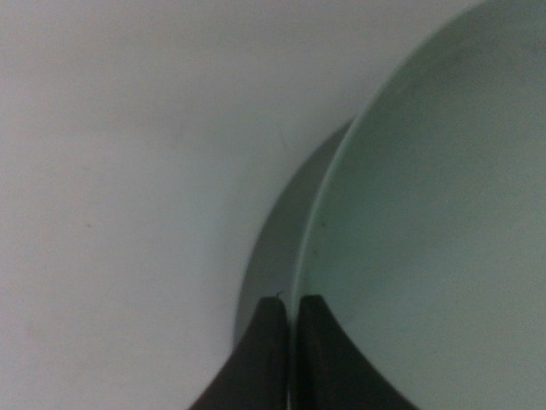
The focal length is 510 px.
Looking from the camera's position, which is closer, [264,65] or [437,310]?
[437,310]

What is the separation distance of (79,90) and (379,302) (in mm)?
121

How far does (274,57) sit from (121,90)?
0.058 m

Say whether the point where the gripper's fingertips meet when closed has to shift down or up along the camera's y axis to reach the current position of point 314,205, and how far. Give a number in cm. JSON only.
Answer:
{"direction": "up", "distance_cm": 3.1}

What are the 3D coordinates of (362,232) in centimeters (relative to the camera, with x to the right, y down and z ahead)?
(2.8, 0.9, 16.2)

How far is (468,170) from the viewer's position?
16.9cm

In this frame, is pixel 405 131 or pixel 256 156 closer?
pixel 405 131

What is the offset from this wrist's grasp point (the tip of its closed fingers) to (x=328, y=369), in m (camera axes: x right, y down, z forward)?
(0.005, -0.004, -0.035)

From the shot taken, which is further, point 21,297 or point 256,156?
point 256,156

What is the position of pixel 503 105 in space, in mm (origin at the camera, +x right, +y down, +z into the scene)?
(76, -33, 170)

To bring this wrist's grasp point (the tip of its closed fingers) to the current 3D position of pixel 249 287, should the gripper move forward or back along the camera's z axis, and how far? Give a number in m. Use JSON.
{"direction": "forward", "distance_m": 0.067}

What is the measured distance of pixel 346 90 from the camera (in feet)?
0.668

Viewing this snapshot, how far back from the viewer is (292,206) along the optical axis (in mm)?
192

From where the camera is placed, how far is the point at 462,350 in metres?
0.170

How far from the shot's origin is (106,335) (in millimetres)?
171

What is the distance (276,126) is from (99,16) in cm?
7.2

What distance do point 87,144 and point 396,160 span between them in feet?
0.334

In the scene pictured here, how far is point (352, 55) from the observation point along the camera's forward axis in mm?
205

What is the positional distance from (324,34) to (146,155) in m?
0.084

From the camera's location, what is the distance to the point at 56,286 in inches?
6.61

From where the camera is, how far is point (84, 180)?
0.172 metres

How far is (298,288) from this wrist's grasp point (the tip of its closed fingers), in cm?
4.1

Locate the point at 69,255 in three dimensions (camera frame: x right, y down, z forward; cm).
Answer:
(-6.6, 1.7, 16.9)

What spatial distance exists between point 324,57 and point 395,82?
0.100 ft

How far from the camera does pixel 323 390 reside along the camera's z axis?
3.12 inches
